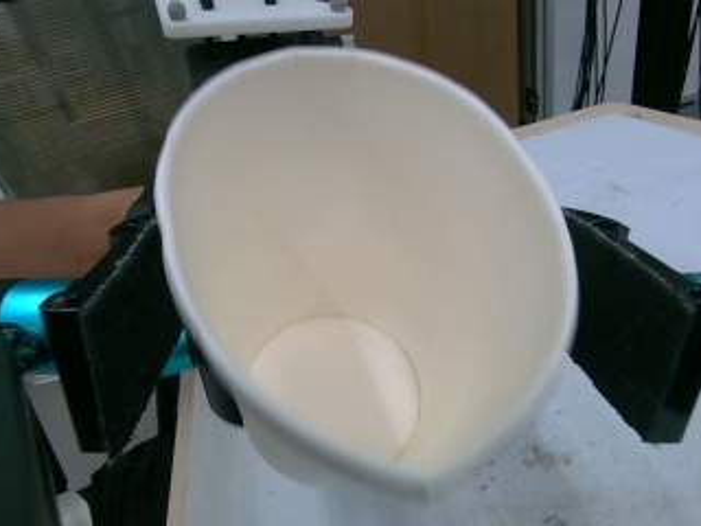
Which object has the greater depth, pixel (47, 161) or pixel (697, 139)? Tell me briefly.
=> That would be pixel (47, 161).
Checking: how far is pixel (231, 60) from my camera right now? Tell me briefly.
=> Approximately 164 mm.
How distant is pixel (231, 60) from pixel (697, 139)? Tell me briefly.
=> ~498 mm
distance camera pixel (77, 305)
Tell me briefly.
=> Its depth is about 63 mm.
What's the depth of pixel (75, 237) in this frame? Tell me briefly.
=> I'd say 294 mm.
